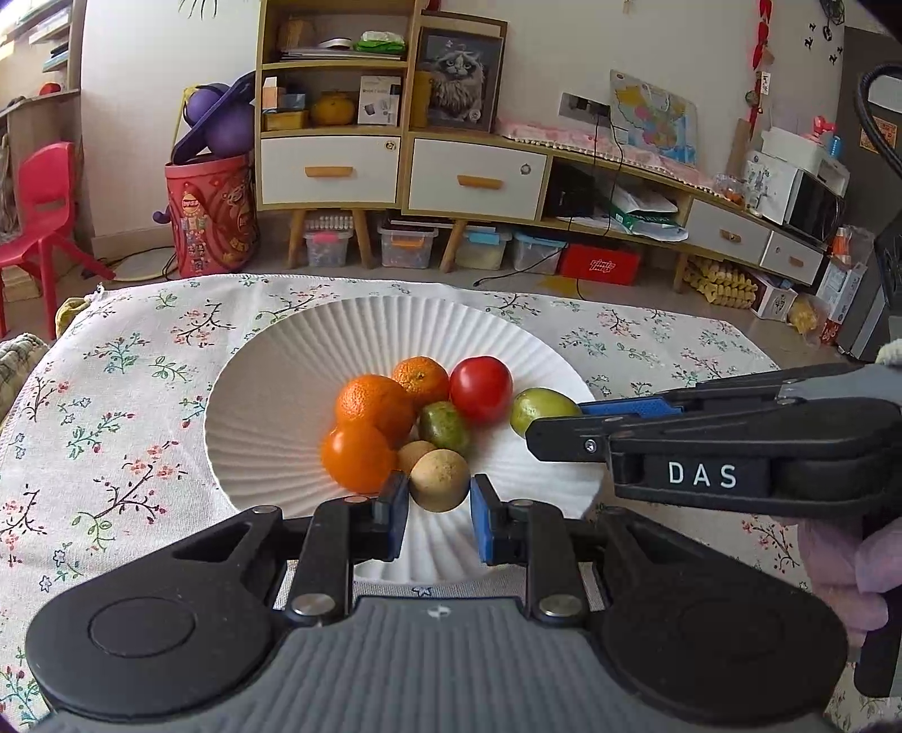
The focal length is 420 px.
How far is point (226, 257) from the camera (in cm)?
104.8
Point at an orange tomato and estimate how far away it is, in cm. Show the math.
Position in the image: (355, 454)
Endpoints: (338, 484), (375, 429)
Size in pixels = √((375 - 338)² + (484 - 429)²) = 66 px
Real size ≈ 3.1 cm
Distance = focal length · real size / size in pixels = 420 · 3.1 / 66 = 19.7 cm
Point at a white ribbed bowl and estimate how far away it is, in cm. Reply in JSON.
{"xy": [274, 395], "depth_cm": 22.4}
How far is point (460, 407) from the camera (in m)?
0.237
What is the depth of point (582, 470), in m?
0.195
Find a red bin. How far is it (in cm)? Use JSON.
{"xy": [211, 194], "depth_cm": 92.2}
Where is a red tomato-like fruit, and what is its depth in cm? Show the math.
Position in the image: (480, 380)
Endpoints: (481, 356), (481, 424)
Size in pixels = 424 - 356 = 68 px
Real size ≈ 3.8 cm
Distance = focal length · real size / size in pixels = 420 · 3.8 / 68 = 23.5 cm
